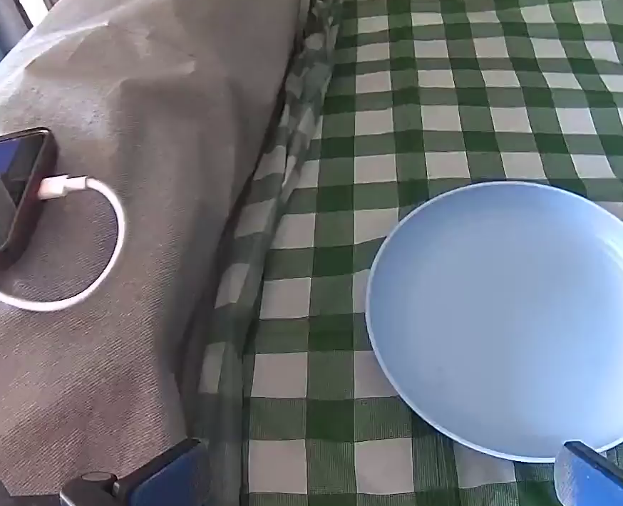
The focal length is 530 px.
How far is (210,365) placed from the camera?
296 mm

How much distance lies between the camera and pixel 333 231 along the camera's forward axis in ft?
1.24

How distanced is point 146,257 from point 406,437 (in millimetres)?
166

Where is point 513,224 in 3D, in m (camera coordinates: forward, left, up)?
(0.341, -0.136, 0.021)

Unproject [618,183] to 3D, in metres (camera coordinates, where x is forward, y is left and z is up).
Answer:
(0.366, -0.238, 0.061)

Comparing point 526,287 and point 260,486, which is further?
point 526,287

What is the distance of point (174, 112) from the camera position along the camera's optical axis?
300 mm

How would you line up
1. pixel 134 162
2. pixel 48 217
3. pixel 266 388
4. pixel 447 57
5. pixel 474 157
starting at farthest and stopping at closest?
pixel 447 57
pixel 474 157
pixel 266 388
pixel 134 162
pixel 48 217

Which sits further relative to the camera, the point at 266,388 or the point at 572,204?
the point at 572,204

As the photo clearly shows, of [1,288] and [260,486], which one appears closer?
[1,288]

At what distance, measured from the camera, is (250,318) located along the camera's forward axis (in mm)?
338

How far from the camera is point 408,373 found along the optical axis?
28.2 cm

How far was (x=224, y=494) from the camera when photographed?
257mm

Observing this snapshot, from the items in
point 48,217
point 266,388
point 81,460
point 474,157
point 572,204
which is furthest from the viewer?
point 474,157

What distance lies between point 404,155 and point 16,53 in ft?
1.01

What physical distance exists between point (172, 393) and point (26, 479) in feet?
0.27

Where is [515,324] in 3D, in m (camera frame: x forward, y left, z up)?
(0.302, -0.123, -0.042)

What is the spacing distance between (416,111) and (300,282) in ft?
0.64

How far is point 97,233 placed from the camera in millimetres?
218

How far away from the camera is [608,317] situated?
290mm

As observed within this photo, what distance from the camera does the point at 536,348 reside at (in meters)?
0.29

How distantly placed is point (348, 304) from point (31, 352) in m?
0.20

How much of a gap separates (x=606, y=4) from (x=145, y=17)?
467mm
